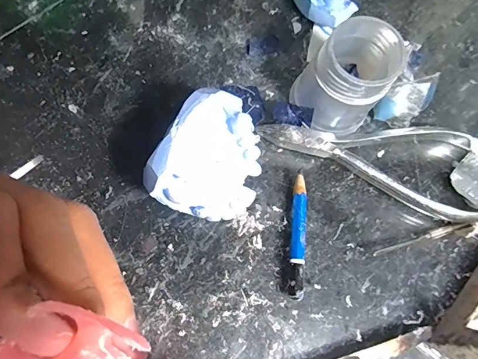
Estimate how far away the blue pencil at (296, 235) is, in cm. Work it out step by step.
Edge pixels: (300, 172), (295, 299)
Actual span across the line of sight ≈ 6.7 cm
Span in the image = √((300 − 295)² + (299 − 172)²) = 127 px
Focal length ≈ 380 px
Depth = focal length × actual span ÷ span in the image = 380 × 6.7 ÷ 127 = 20.0 cm
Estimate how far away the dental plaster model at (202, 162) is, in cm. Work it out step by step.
Edge pixels: (209, 88), (209, 221)
Actual span across the line of sight ≈ 6.7 cm
Span in the image = 221 − 88 = 133 px
Depth = focal length × actual span ÷ span in the image = 380 × 6.7 ÷ 133 = 19.1 cm
